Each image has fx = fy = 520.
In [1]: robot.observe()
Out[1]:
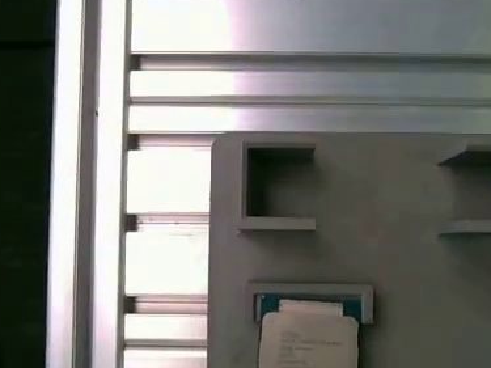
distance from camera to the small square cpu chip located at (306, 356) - 22.4 cm
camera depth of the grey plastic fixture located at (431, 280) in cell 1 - 23.9 cm
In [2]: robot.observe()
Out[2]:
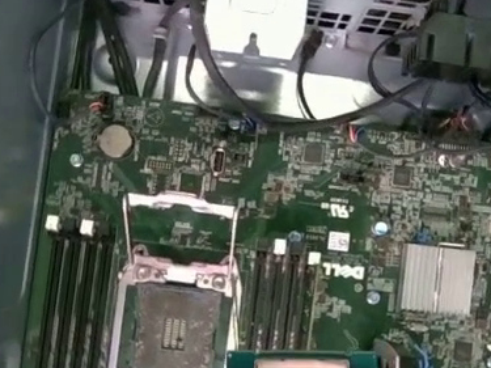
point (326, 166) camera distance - 33.0 cm
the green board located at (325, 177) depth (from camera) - 32.9 cm
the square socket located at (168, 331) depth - 31.8 cm
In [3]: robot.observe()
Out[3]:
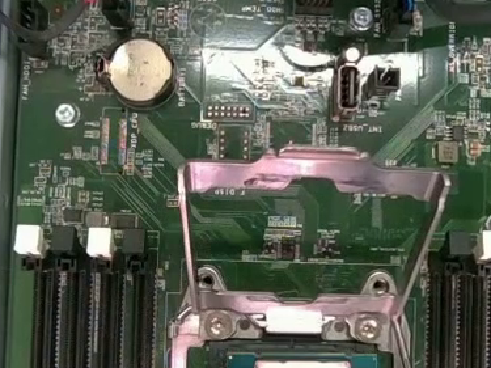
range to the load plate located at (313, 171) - 16.4 cm
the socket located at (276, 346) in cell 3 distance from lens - 15.4 cm
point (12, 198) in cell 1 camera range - 111.9 cm
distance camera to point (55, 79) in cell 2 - 32.7 cm
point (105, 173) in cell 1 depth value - 26.0 cm
